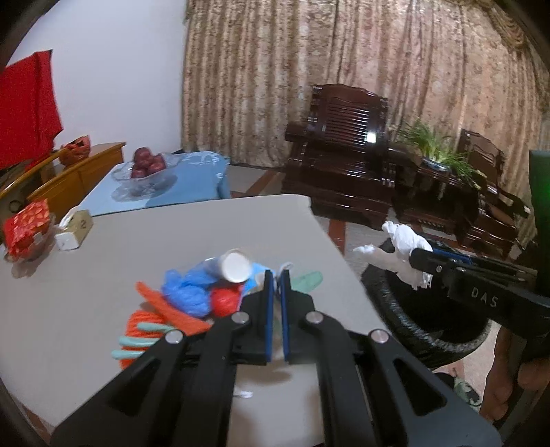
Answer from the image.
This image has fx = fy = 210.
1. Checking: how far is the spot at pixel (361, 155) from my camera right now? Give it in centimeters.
173.4 cm
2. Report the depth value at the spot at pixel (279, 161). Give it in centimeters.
231.1 cm
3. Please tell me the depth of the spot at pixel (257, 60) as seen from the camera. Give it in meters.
1.728 m
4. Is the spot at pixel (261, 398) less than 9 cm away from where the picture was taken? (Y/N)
N
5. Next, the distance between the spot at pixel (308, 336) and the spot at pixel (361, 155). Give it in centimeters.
194.5 cm
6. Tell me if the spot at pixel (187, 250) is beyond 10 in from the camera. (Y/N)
Y
